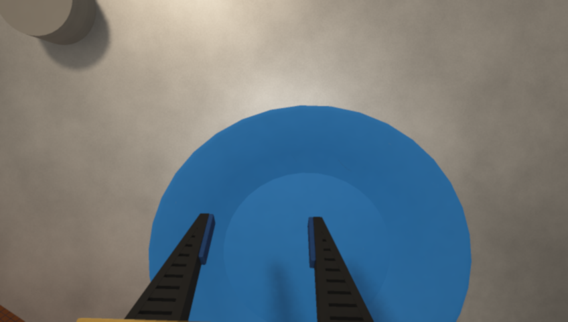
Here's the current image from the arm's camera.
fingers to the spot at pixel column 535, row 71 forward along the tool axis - 102 millimetres.
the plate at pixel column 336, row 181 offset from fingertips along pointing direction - 57 millimetres.
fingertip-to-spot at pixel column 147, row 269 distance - 130 millimetres.
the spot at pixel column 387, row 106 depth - 201 millimetres.
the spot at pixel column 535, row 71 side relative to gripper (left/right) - Right.
